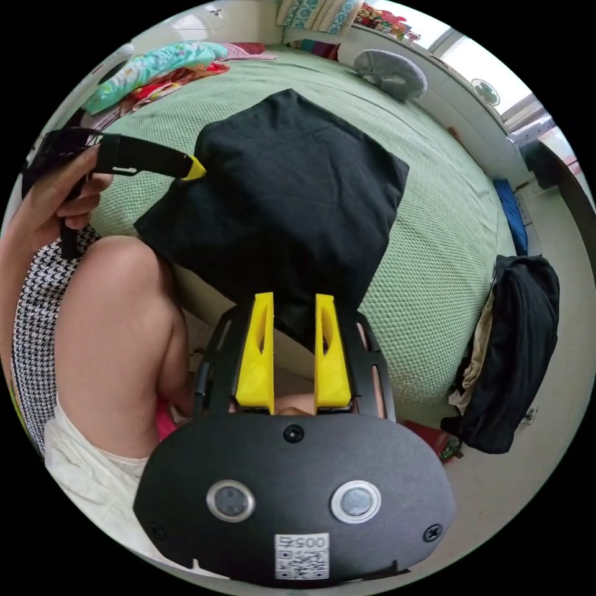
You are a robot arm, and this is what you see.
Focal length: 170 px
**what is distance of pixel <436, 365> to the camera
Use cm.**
Roughly 21.8 centimeters.

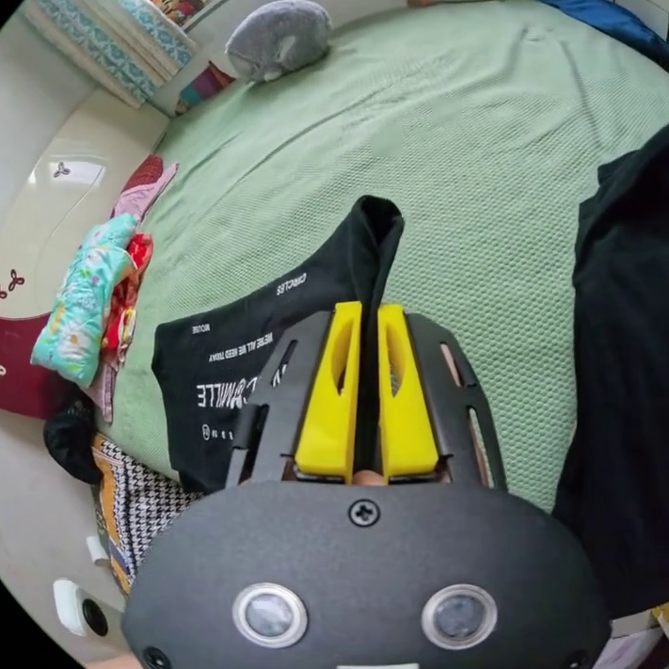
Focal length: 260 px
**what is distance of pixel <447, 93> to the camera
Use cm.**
Roughly 33.9 centimeters.

